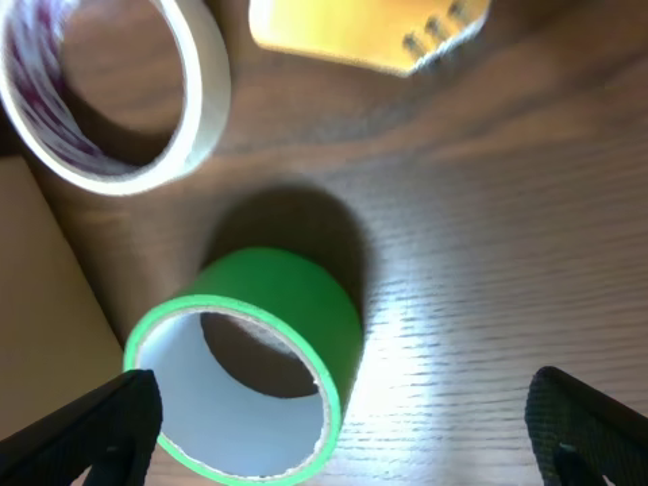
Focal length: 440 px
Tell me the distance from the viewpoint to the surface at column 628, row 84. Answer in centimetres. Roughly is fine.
14
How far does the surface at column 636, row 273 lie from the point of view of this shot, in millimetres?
161
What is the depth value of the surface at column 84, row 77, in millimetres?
193
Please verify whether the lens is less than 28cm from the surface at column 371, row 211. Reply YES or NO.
YES
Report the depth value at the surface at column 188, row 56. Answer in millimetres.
154
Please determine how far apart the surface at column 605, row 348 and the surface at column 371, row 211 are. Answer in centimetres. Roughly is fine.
11
